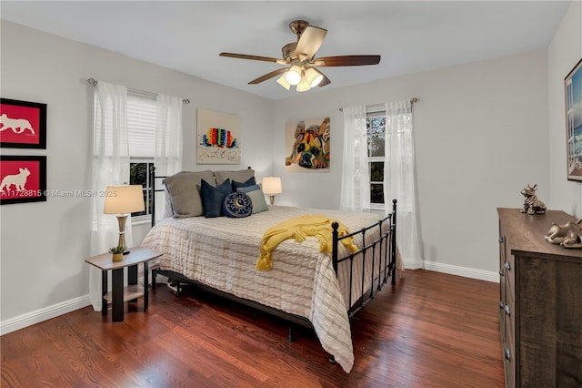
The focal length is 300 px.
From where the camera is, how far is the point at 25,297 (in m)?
2.57

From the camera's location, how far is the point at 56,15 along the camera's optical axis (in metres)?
2.38

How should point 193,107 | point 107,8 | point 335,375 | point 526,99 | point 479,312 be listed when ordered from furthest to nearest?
point 193,107, point 526,99, point 479,312, point 107,8, point 335,375

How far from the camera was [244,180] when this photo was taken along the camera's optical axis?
13.4 feet

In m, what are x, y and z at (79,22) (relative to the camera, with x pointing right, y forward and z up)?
(-1.77, 2.48, 1.44)

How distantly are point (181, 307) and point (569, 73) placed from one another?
3768mm

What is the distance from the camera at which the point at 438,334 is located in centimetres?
236

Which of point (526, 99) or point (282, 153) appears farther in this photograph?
point (282, 153)

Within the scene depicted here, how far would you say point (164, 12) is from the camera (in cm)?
235

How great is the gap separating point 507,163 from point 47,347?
15.4ft

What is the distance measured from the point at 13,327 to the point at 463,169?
4785mm

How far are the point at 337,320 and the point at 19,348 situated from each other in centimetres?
241

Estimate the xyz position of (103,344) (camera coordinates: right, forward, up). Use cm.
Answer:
(-144, 226, -115)

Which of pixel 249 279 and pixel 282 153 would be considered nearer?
pixel 249 279

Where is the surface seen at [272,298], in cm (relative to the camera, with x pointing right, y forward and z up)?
(-15, 230, -81)

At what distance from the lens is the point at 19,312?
254 centimetres

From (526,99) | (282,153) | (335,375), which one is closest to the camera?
(335,375)

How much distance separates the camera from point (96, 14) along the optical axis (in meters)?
2.37

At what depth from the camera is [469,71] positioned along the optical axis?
11.5 ft

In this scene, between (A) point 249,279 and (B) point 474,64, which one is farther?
(B) point 474,64

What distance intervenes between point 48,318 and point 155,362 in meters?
1.42

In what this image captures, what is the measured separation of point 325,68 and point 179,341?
3263 mm

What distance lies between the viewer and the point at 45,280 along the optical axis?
8.83 feet
